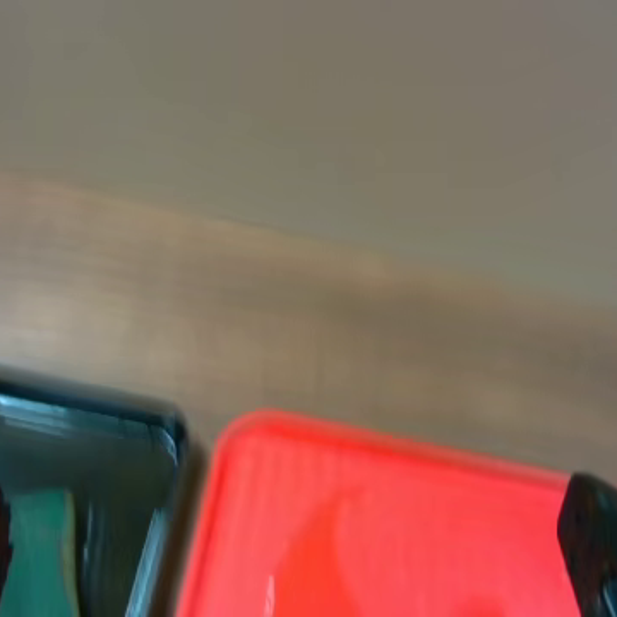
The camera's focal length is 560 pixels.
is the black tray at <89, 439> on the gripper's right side no
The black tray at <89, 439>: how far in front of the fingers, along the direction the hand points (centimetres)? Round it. approx. 28cm
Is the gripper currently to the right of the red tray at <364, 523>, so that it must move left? no
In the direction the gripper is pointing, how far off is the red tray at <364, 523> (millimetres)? approx. 256mm
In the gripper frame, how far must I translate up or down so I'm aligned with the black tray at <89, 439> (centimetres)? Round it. down by 22cm
